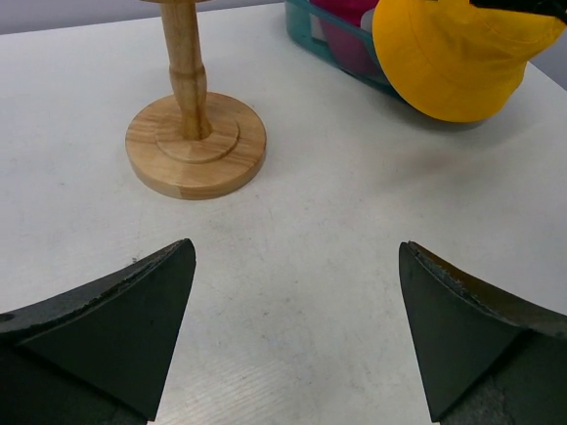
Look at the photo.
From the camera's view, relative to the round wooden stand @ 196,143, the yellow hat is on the right.
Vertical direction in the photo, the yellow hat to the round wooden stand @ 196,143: down.
